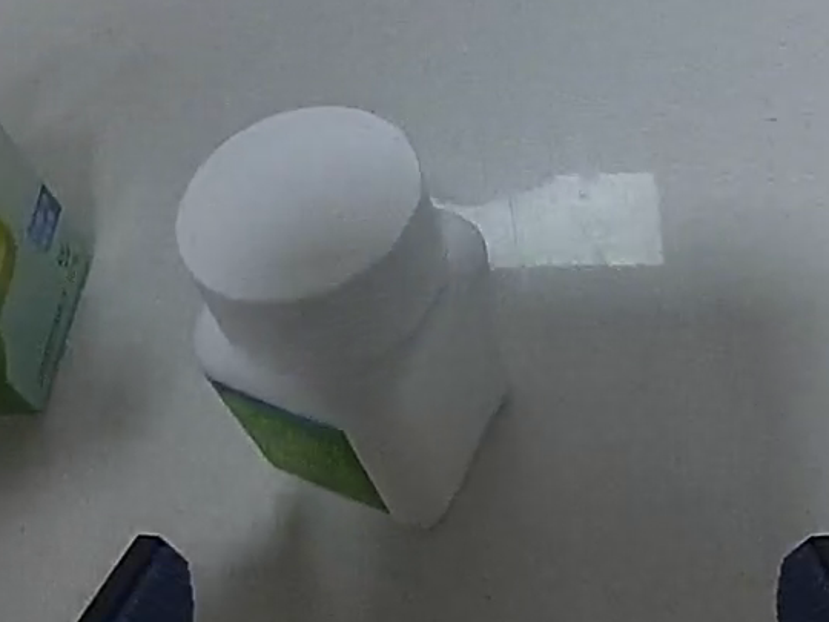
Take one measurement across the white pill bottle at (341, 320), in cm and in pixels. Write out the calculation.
Actual span ≈ 4.7 cm
Opposite edges: (195, 345), (491, 295)
Apparent span = √((491 − 195)² + (345 − 295)²) = 300 px
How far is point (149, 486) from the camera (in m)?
0.18
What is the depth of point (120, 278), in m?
0.21
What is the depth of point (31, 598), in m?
0.17
